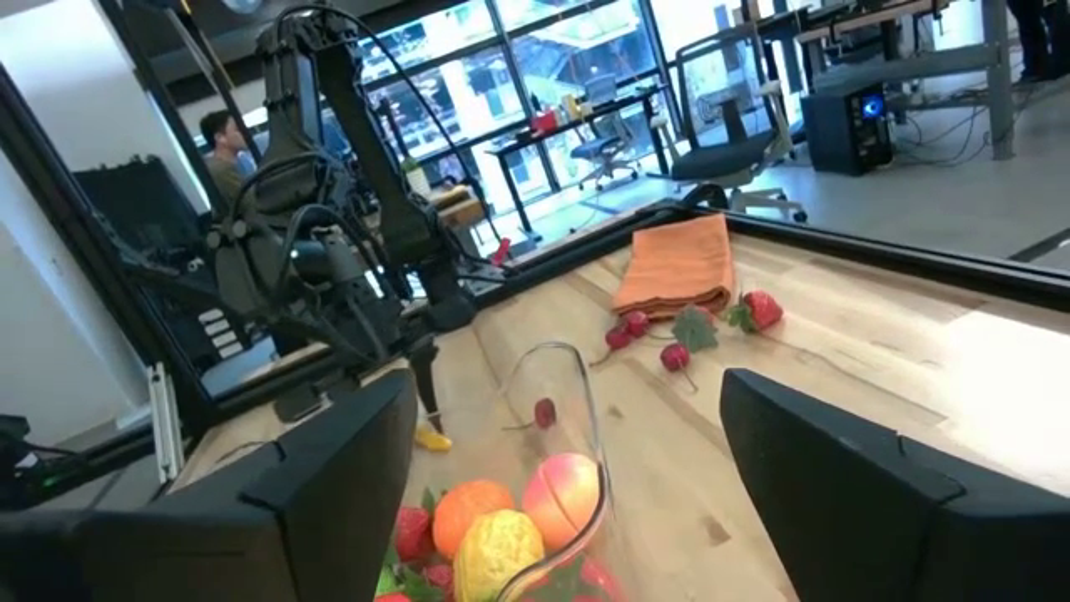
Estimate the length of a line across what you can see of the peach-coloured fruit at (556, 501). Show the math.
True size ≈ 4.7 cm
Edges: (536, 525), (592, 462)
Apparent size = √((592 − 536)² + (525 − 462)²) = 84 px
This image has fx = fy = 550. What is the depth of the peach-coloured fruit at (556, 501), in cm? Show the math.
Distance from the camera = focal length × true size ÷ apparent size = 550 × 4.7 ÷ 84 = 30.8 cm
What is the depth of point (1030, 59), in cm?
319.0
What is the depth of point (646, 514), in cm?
32.3
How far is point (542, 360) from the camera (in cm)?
55.4
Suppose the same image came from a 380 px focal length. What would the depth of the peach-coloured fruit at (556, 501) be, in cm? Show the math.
Distance from the camera = focal length × true size ÷ apparent size = 380 × 4.7 ÷ 84 = 21.3 cm
